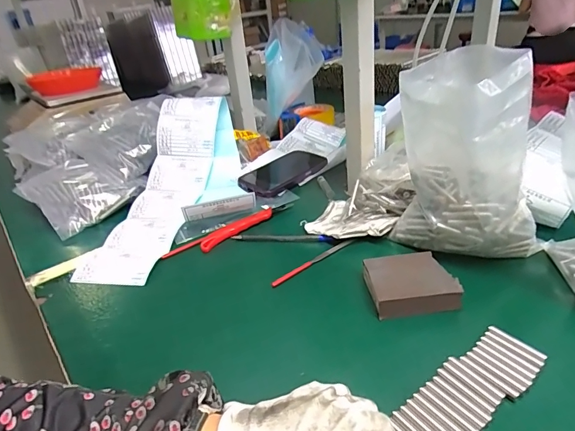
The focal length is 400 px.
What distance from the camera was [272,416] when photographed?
0.841 feet

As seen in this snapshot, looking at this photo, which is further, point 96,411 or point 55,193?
point 55,193

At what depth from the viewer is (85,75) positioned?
127.8cm

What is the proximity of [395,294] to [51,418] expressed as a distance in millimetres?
296

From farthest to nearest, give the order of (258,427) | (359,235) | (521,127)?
1. (359,235)
2. (521,127)
3. (258,427)

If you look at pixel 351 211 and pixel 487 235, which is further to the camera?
pixel 351 211

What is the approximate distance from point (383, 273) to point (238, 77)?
50.3 centimetres

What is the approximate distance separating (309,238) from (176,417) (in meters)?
0.314

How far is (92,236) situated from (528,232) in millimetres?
616

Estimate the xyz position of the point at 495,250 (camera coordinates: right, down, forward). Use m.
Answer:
(0.229, 0.039, 0.440)

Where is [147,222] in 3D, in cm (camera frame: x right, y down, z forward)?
(-21.3, 1.1, 60.7)

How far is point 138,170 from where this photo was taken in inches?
27.99

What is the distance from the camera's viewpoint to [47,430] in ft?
0.831

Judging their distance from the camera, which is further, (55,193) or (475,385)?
(55,193)

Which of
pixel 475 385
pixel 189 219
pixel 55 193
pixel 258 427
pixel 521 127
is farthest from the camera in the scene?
pixel 55 193

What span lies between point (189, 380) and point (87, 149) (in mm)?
602

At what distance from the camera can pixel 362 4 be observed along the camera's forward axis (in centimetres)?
49.6

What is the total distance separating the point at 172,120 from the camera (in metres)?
0.709

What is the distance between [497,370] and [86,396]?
0.314m

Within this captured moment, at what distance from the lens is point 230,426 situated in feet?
0.837

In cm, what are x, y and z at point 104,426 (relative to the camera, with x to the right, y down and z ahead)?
(-11.9, 13.8, 26.1)

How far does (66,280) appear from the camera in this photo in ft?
1.638

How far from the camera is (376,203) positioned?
54.6cm
